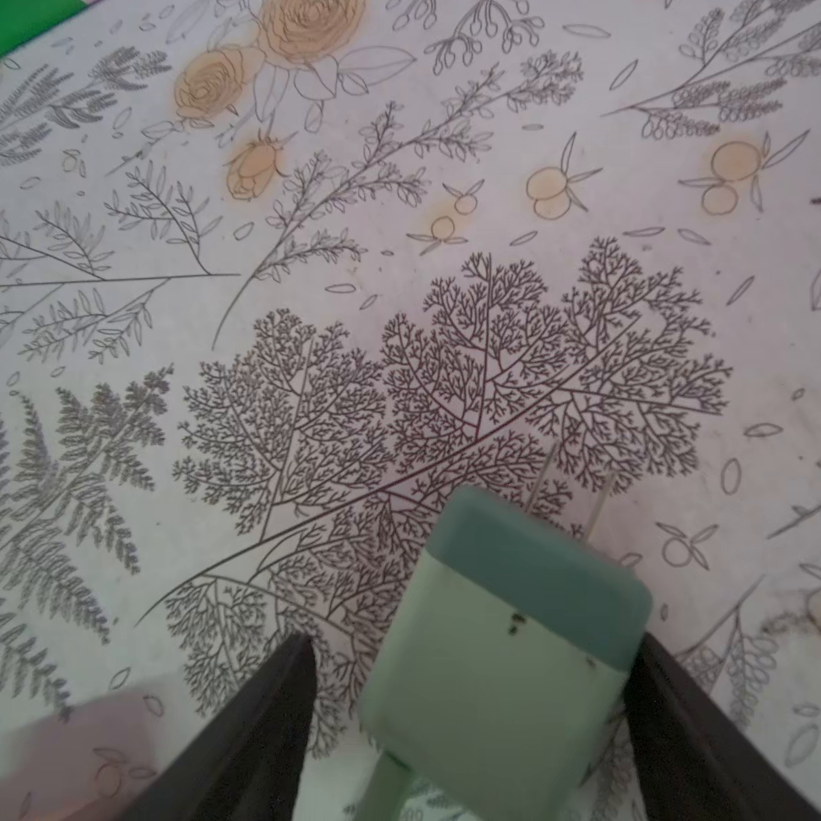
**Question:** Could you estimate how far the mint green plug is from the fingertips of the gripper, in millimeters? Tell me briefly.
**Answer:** Around 17 millimetres to the mint green plug.

